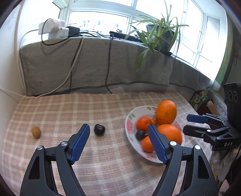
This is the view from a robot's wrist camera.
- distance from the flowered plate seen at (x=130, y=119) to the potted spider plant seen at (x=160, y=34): 25.4 cm
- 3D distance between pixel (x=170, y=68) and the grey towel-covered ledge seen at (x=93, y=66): 33.4 cm
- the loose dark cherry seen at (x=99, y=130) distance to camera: 20.3 cm
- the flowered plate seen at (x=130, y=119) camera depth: 23.5 cm
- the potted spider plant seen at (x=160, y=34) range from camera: 19.7 cm
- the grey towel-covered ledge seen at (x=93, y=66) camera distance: 29.2 cm
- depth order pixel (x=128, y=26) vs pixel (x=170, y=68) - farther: pixel (x=128, y=26)
